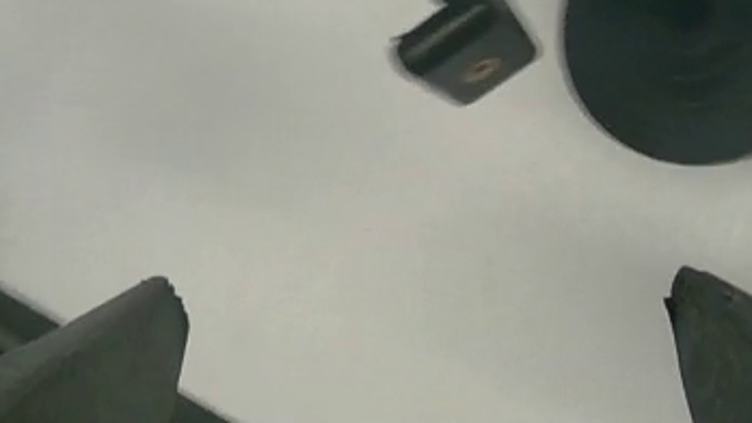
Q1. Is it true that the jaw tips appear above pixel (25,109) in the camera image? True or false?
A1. False

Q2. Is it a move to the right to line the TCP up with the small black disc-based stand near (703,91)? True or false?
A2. True

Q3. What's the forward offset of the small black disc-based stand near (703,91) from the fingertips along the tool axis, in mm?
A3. Approximately 152 millimetres

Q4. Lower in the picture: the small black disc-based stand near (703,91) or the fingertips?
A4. The fingertips

